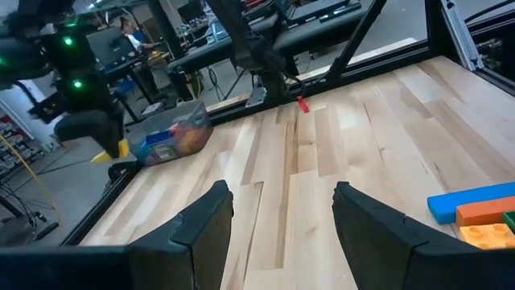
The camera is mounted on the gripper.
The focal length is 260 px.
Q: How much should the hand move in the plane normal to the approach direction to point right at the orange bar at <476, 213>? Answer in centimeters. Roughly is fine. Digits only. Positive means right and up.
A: [17, -7]
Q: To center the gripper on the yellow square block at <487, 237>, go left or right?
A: right
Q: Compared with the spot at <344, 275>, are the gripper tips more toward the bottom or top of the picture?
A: top
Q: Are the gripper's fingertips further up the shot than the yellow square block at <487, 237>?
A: yes
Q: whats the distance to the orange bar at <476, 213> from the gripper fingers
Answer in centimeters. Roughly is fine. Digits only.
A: 21
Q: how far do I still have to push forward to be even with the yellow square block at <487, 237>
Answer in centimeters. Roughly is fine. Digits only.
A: 7
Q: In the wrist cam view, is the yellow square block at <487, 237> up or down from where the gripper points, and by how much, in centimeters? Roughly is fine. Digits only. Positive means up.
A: -8
